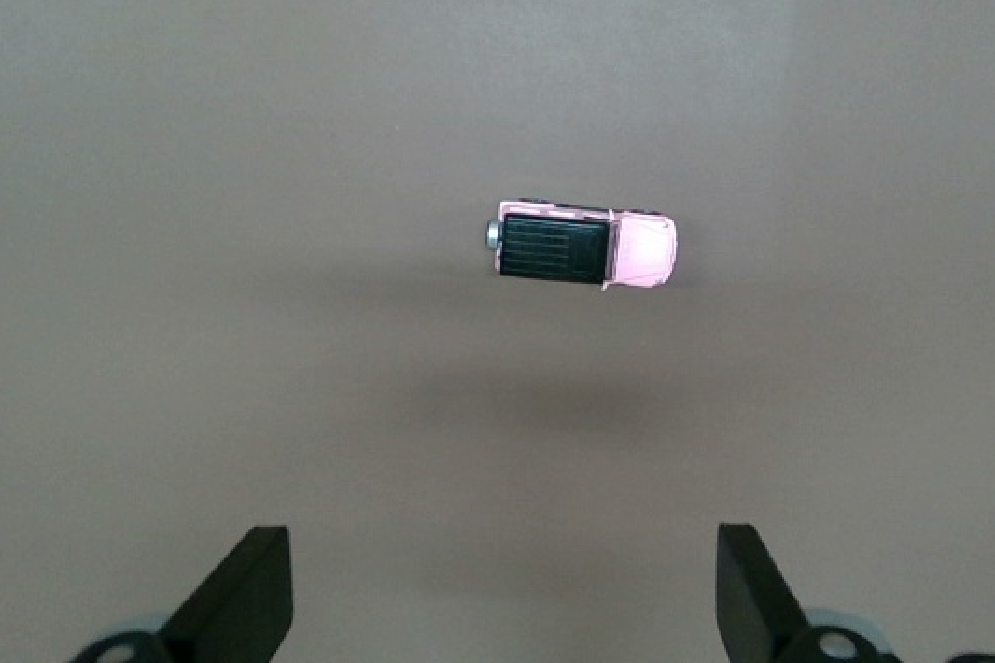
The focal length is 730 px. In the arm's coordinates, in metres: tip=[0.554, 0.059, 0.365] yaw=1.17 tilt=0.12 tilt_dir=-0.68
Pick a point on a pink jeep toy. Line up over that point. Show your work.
Pink jeep toy: pixel (583, 249)
Where the gripper would land: (551, 259)
Offset right in the picture ~ 0.021 m
Offset up in the picture ~ 0.006 m
Picture right, in the arm's axes = (cos(yaw), sin(yaw)) = (cos(1.17), sin(1.17)) = (0.390, 0.921)
Picture up, in the arm's axes = (-sin(yaw), cos(yaw)) = (-0.921, 0.390)
Move = offset right * picture right + offset up * picture up = 0.021 * (0.390, 0.921) + 0.006 * (-0.921, 0.390) = (0.003, 0.022) m
New position = tip + move = (0.554, 0.059) + (0.003, 0.022) = (0.557, 0.081) m
Distance to move = sqrt(0.003**2 + 0.022**2) = 0.022 m
Lined up to begin with (within 0.02 m)? 0.022 >= 0.02, so no
